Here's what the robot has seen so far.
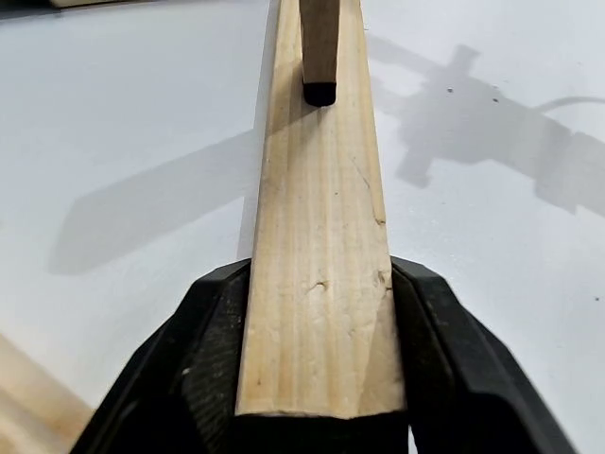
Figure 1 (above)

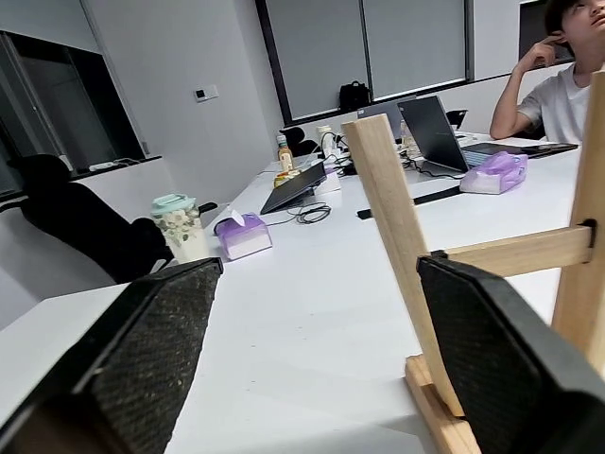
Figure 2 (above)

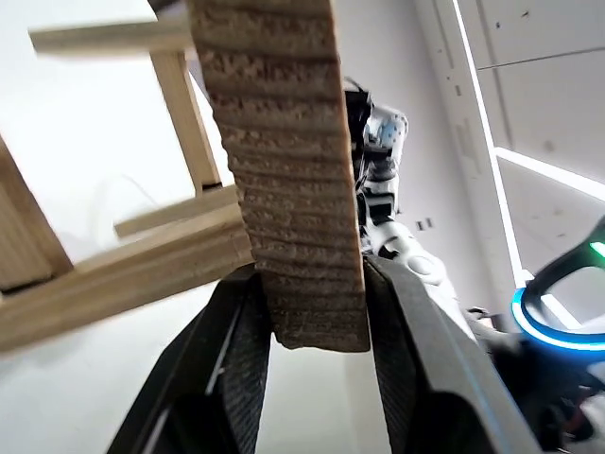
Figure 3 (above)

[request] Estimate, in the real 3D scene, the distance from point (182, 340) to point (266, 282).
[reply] I'd say 2.7 cm.
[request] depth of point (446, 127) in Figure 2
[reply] 75.7 cm.
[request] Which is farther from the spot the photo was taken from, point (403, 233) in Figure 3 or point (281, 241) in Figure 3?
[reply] Point (403, 233) in Figure 3 lies farther out.
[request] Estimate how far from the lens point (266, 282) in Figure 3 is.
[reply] About 8.1 cm from the camera.
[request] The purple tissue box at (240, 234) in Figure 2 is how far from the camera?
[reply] Somewhere near 57.6 cm.
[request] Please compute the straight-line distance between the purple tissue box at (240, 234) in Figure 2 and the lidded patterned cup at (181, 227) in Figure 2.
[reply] I'd say 11.0 cm.
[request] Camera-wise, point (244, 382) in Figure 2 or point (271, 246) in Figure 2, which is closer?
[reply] Point (244, 382) in Figure 2 is nearer the lens.
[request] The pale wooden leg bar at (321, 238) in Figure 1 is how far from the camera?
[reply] That's 8.8 cm.
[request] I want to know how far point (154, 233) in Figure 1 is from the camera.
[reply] Depth: 10.3 cm.
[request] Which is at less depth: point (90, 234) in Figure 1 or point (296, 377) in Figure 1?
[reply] Point (296, 377) in Figure 1 is closest.
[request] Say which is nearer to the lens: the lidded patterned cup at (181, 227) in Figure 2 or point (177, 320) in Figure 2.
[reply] Should be point (177, 320) in Figure 2.
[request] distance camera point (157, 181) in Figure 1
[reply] Approximately 11.4 cm.
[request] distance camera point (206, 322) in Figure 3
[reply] The depth is 6.4 cm.
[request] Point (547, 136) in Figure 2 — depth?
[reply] Around 100.7 cm.
